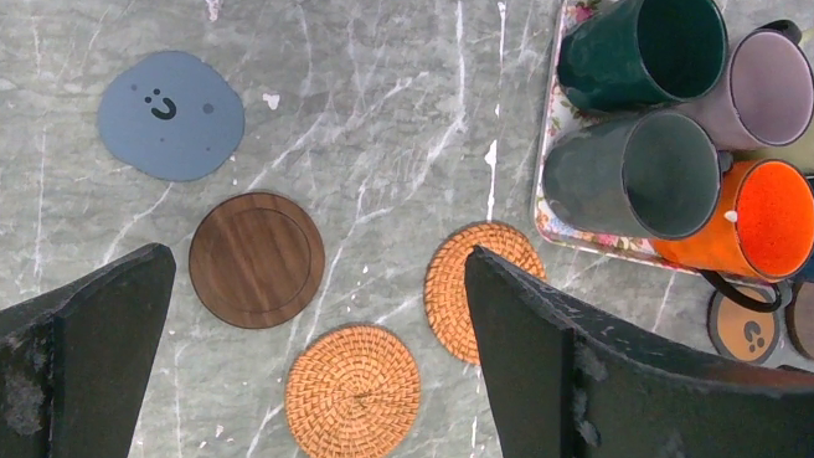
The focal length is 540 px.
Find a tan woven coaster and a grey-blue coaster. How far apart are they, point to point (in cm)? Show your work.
Tan woven coaster: at (351, 395), depth ≈ 37.2 cm
Grey-blue coaster: at (173, 107), depth ≈ 34.8 cm
Gap across the image ≈ 22.9 cm
Depth gap = 37.2 - 34.8 = 2.4 cm
Total distance = √(gap across the image² + depth gap²) = √(22.9² + 2.4²) = 23.0 cm
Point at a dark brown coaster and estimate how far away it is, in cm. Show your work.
Position in the image: (256, 250)
Edge pixels: (256, 193), (256, 328)
Size in the image = 328 - 193 = 135 px
True size ≈ 9.0 cm
Depth = focal length × true size / size in the image = 540 × 9.0 / 135 = 36.0 cm
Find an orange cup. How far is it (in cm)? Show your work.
Position in the image: (753, 242)
Edge pixels: (710, 269), (805, 180)
Size in the image = √((805 - 710)² + (269 - 180)²) = 130 px
True size ≈ 9.6 cm
Depth = focal length × true size / size in the image = 540 × 9.6 / 130 = 39.9 cm
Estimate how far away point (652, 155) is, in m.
0.41
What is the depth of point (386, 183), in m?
0.39
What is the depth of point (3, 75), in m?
0.32
